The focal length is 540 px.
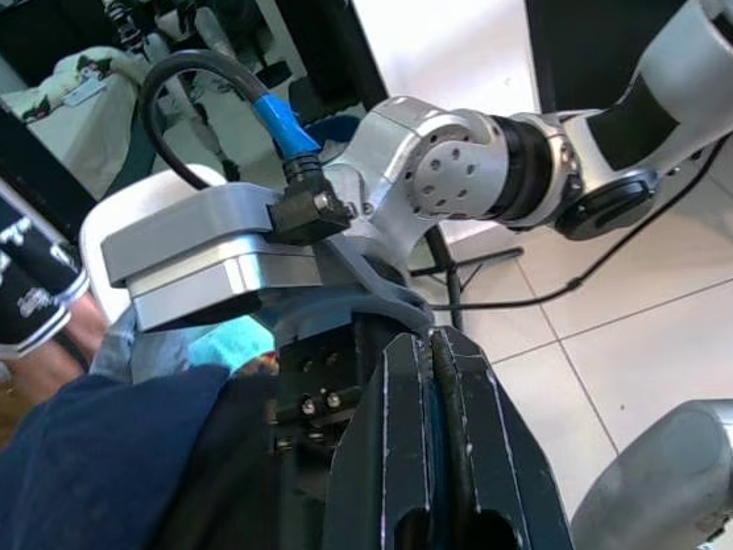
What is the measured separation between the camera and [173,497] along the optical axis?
12.51 inches

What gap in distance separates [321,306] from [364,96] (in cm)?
72.7

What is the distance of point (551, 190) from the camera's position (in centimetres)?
31.8

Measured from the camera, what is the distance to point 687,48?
0.26m

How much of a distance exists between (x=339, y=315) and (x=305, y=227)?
60 millimetres

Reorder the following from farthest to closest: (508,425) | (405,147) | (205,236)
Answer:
(405,147)
(205,236)
(508,425)

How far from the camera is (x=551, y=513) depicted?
0.06 m

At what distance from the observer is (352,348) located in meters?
0.20

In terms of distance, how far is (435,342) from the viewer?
0.10 metres

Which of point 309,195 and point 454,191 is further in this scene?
point 454,191

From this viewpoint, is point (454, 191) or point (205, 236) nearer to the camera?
point (205, 236)

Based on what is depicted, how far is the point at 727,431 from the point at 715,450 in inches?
0.57

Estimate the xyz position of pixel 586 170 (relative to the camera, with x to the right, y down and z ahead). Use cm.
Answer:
(13.4, -6.4, 32.3)

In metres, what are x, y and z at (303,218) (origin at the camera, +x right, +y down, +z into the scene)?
(-0.017, -0.016, 0.150)

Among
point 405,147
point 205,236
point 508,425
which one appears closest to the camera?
point 508,425

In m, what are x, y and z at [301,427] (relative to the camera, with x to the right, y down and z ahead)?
(-0.025, 0.059, 0.209)

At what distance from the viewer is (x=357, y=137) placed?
289 millimetres

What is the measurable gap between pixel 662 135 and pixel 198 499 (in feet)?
1.10

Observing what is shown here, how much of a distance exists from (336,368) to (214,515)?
0.534ft

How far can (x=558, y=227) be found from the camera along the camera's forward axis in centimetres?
34.9

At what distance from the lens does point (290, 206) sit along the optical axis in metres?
0.15
